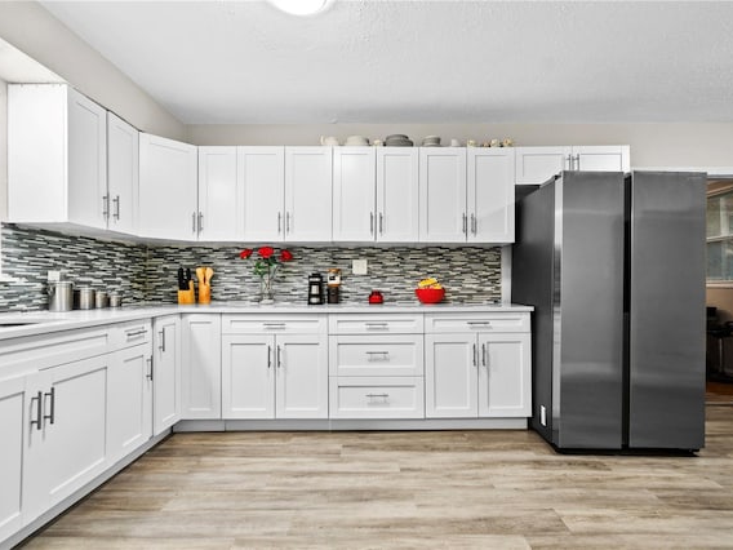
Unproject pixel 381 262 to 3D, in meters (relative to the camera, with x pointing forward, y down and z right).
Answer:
(4.37, -0.11, 0.14)

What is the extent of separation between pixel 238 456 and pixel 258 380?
637mm

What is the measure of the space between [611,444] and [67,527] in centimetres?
303

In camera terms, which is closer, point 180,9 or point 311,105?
point 180,9

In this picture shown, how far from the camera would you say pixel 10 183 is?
2667 mm

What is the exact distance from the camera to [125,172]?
3388 millimetres

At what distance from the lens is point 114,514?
2.32 metres

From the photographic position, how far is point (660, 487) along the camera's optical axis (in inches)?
102

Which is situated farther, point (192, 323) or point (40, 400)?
point (192, 323)

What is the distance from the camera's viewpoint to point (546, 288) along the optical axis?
131 inches

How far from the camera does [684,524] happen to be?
2180mm

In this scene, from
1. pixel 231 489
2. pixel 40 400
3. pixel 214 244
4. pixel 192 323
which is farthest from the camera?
pixel 214 244

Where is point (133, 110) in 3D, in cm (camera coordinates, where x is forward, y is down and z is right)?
(359, -121, -171)

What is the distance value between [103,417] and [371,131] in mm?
3103

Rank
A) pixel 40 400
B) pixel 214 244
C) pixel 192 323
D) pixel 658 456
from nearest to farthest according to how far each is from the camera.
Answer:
pixel 40 400
pixel 658 456
pixel 192 323
pixel 214 244

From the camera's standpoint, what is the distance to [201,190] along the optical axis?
4.01 meters

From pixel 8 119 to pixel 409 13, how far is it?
2.26m

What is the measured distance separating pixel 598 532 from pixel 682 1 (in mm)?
2677

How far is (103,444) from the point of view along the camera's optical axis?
2544mm

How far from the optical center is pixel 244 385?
3.63m

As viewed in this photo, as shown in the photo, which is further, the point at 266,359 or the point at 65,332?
the point at 266,359

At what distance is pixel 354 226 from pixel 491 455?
2014mm

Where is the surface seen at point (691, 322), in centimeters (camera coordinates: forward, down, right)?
(303, 30, 208)
